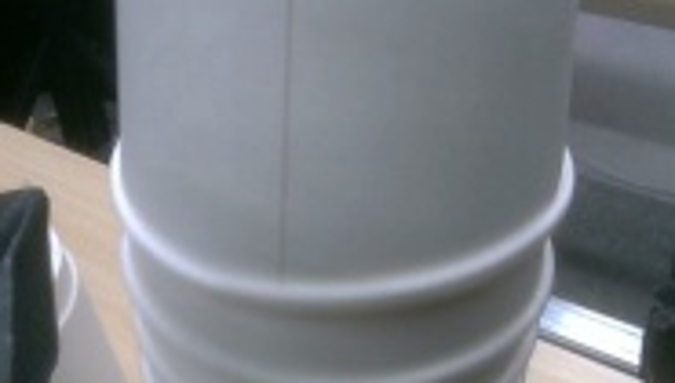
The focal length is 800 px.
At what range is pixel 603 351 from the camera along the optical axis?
522mm

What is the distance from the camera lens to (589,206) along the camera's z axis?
1613mm

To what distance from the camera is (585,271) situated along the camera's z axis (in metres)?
1.47

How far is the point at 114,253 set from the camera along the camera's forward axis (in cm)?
58.4

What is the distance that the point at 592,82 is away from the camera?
6.507 feet

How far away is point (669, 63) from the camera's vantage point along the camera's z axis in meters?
2.05

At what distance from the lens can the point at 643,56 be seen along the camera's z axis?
2072 millimetres
